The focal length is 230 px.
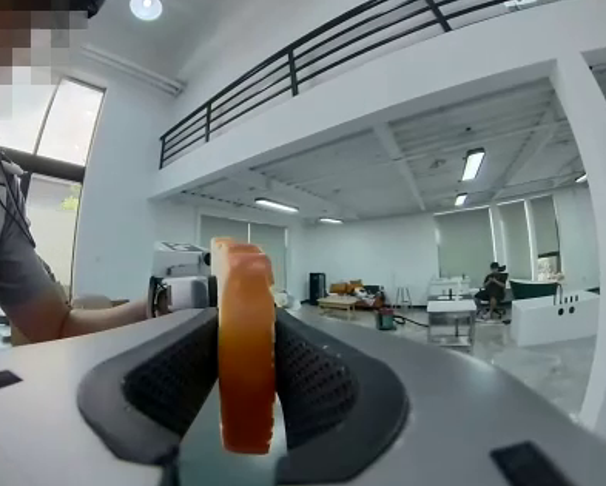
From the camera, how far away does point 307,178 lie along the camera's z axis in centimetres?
368.7

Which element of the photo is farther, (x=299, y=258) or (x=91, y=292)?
(x=299, y=258)

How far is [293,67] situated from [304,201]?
10.058 feet

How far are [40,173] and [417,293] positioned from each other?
886.4 cm

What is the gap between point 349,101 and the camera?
5.352 ft

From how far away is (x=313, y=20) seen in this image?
2052mm

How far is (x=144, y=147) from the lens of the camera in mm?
3346

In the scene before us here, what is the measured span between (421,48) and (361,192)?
132.17 inches

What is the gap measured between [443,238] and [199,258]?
7447 mm

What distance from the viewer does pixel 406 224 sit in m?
6.852

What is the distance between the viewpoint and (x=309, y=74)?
6.581 feet

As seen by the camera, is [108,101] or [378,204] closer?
[108,101]

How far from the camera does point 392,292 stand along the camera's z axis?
22.881 ft

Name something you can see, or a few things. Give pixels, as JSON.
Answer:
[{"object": "bread", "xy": [245, 343]}]

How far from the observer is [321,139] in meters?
1.920

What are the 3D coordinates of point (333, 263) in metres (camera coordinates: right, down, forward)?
(0.998, 0.652, 7.805)

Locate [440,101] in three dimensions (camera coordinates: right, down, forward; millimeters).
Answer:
(1029, -934, 1427)

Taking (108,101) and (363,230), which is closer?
(108,101)
